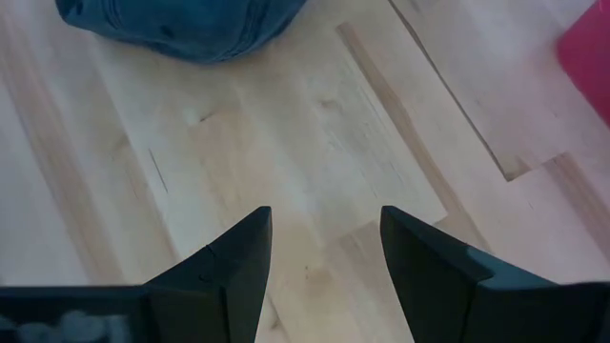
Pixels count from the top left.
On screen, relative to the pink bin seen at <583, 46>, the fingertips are lower.
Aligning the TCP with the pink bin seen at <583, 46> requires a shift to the right.
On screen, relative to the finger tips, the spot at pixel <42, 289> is lower.
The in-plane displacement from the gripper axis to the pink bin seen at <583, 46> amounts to 15.8 cm to the right and 6.2 cm up.
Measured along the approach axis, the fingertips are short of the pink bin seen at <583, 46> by 10.5 cm.
